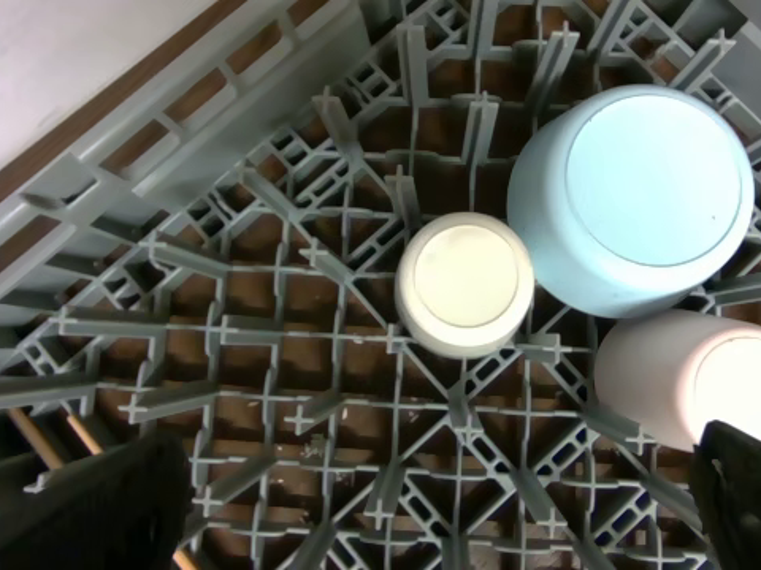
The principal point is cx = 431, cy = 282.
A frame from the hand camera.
Q1. What is the position of the white cup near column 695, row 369 relative to the gripper's fingertip point, as x, y, z in millimeters with camera axes x right, y up, z backward?
A1. (113, -3, -125)

